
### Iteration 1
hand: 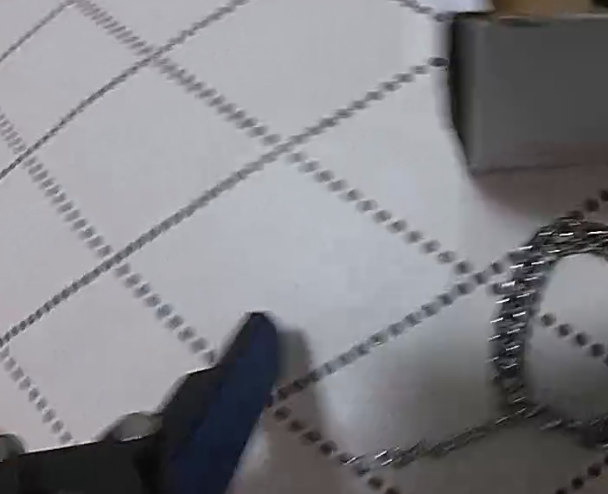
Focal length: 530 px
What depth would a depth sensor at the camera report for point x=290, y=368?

5.2 inches


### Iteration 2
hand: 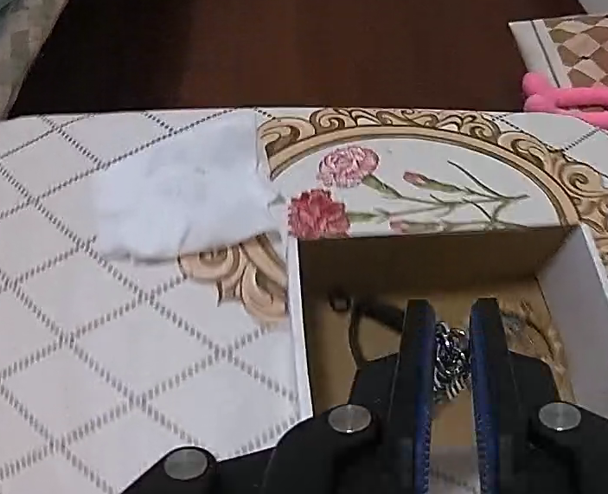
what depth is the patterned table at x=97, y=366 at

12.1 inches


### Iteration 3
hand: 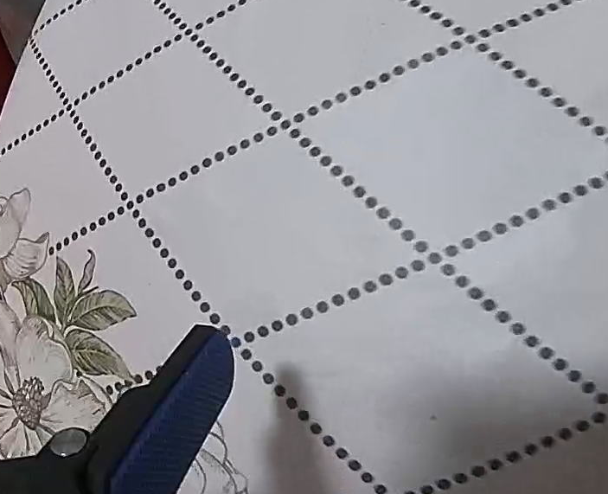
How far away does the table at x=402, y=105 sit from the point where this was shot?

5.8 inches

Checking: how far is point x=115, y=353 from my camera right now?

6.6 inches

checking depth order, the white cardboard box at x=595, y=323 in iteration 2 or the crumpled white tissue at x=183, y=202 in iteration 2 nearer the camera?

the white cardboard box

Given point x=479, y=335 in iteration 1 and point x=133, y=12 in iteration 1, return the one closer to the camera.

point x=479, y=335 in iteration 1

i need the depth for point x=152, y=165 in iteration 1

6.1 inches

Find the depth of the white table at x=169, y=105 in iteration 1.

6.2 inches

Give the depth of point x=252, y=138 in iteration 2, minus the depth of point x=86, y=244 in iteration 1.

8.5 inches

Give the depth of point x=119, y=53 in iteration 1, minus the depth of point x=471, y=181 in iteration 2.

-8.5 inches

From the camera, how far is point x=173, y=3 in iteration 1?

6.6 inches

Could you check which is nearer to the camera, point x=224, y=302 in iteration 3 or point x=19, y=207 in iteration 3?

point x=224, y=302 in iteration 3

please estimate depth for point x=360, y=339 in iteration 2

12.6 inches

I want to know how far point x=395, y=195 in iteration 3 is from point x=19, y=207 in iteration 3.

6.2 inches

